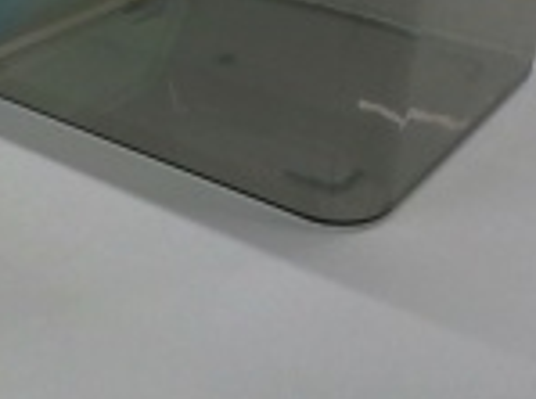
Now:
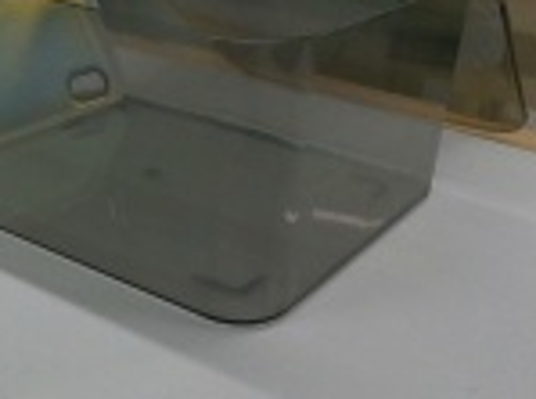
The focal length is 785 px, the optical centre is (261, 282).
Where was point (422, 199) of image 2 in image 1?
[523, 80]
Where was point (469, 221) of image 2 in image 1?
out of view
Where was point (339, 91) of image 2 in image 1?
out of view
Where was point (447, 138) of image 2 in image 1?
out of view
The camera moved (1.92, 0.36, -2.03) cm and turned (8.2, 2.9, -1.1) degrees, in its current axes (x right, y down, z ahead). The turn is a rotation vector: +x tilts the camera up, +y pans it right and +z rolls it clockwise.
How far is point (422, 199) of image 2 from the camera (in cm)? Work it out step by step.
Match in image 1: (523, 80)
Lens distortion: small
Corrected for the turn = (523, 80) rotated by (-8.2, -2.9, 1.1) degrees = (476, 203)
Parallax in x = 476 - 422 = 54 px
Pixels from centre = 476 - 261 = 215 px
Depth = (focal length * move right - pixels from centre * move ahead) / parallax = (785 * 1.92 - 215 * (-2.03)) / 54 = (1507.2 - (-436.45)) / 54 = 1943.65 / 54 = 36.0 cm
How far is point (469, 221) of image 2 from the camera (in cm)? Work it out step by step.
Match in image 1: out of view, so can't triangulate
Depth ≈ 35.1 cm
